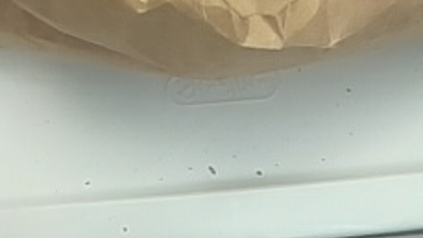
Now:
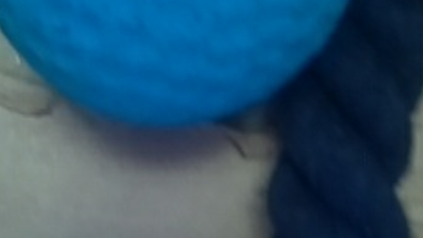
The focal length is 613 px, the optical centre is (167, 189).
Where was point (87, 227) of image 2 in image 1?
out of view
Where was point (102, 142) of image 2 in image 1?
out of view
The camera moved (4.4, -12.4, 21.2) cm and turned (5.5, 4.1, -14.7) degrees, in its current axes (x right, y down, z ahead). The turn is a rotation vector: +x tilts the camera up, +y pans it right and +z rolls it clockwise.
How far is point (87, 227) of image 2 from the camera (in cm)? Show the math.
Match in image 1: out of view, so can't triangulate
Depth by eye ≈ 8.6 cm
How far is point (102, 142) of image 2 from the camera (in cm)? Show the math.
Match in image 1: out of view, so can't triangulate
Depth by eye ≈ 8.6 cm
